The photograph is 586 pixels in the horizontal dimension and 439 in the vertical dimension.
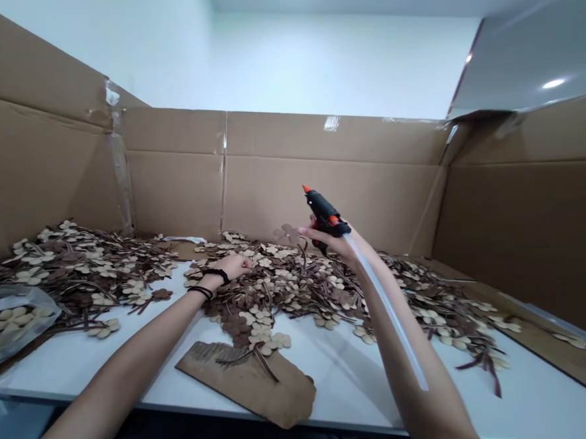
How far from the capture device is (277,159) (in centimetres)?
69.8

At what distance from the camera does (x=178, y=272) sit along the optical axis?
1.741 feet

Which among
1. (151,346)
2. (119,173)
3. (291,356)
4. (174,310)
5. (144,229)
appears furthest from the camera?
(144,229)

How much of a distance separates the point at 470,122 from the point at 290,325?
34.74 inches

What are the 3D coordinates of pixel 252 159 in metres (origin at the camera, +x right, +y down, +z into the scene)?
(-0.140, -0.273, 0.684)

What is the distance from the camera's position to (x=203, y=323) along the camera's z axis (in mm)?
376

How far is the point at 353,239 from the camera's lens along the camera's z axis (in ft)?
0.971

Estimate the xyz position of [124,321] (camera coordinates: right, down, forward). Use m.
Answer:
(-0.309, 0.250, 0.337)

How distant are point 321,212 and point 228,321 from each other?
31.8 cm

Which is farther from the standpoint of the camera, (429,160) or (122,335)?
(429,160)

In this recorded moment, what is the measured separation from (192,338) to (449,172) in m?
0.945

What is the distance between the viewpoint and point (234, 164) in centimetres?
68.2

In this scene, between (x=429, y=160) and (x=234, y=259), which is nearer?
(x=234, y=259)

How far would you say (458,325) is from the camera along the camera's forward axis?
18.97 inches

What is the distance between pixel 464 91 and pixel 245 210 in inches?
89.18

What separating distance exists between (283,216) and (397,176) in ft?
1.379

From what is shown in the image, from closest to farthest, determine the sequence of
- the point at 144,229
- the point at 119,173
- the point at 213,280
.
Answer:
the point at 213,280 < the point at 119,173 < the point at 144,229

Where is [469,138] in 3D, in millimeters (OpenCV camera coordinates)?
(517, -327, 734)

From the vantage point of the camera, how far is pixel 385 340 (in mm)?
285

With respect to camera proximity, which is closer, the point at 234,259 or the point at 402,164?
the point at 234,259

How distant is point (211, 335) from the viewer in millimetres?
353

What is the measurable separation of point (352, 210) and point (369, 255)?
1.766 feet

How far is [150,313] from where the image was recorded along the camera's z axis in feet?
1.229
